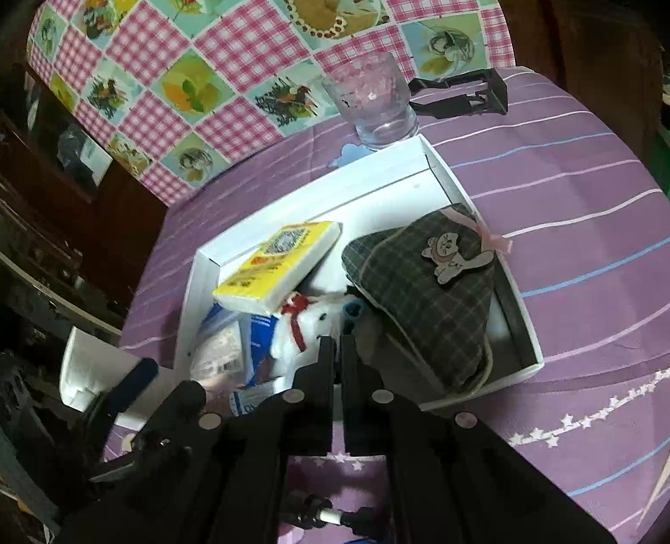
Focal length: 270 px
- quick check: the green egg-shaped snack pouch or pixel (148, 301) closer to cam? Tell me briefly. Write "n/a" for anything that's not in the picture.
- n/a
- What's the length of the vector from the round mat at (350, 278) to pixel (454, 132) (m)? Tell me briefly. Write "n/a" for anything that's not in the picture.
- n/a
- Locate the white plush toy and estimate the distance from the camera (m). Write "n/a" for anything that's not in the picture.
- (309, 327), 0.155 m
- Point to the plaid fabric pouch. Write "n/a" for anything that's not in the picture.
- (424, 290)
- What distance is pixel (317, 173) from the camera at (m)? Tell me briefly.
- About 0.312 m from the camera.
